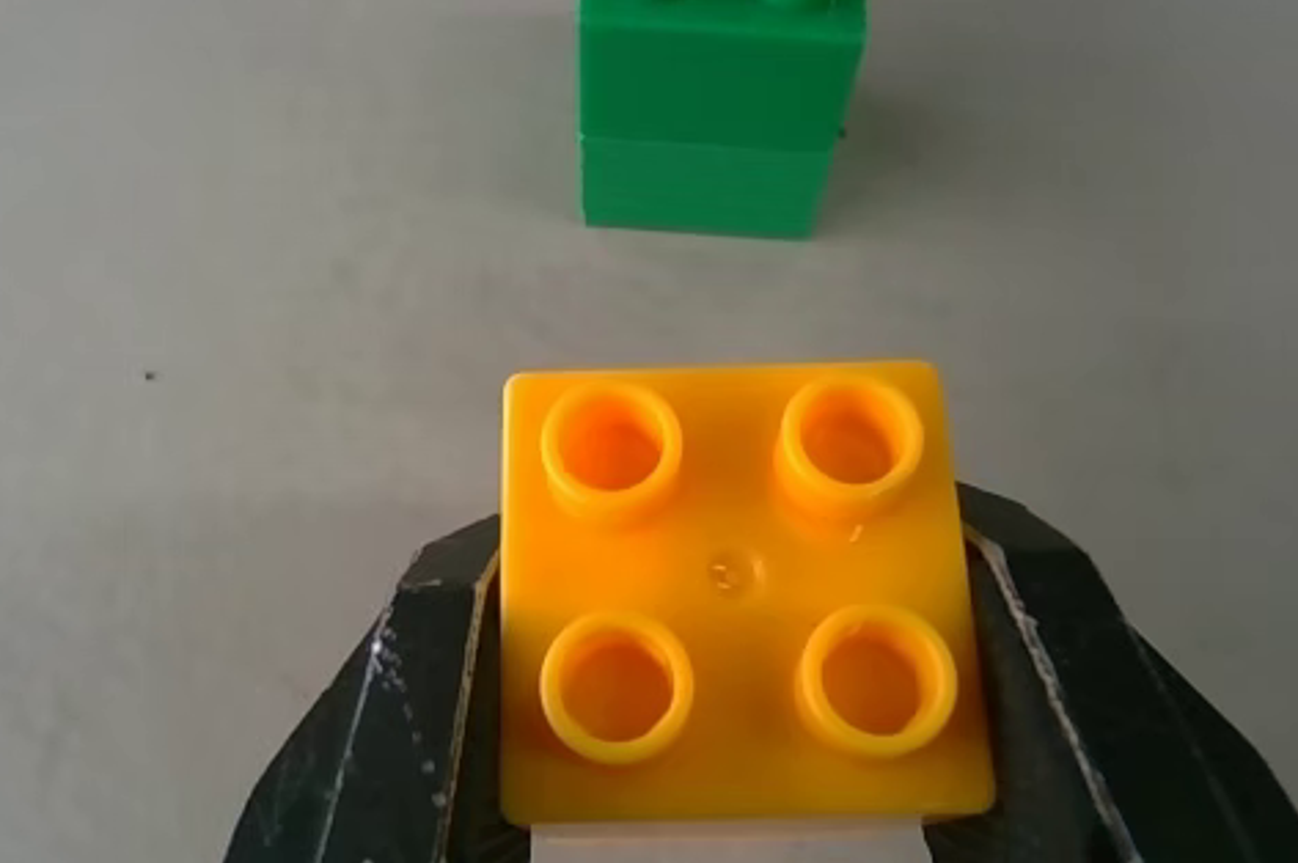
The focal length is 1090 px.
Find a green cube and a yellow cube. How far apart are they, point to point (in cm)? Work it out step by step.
Green cube: at (719, 28), depth: about 11.2 cm
Yellow cube: at (741, 595), depth: about 7.8 cm
Gap across the image: about 5.5 cm
Depth gap = 11.2 - 7.8 = 3.4 cm
Straight-line distance = sqrt(gap across the image^2 + depth gap^2) = sqrt(5.5^2 + 3.4^2) = 6.5 cm
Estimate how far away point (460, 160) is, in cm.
15.0
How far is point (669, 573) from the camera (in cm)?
7.9
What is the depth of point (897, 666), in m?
0.07
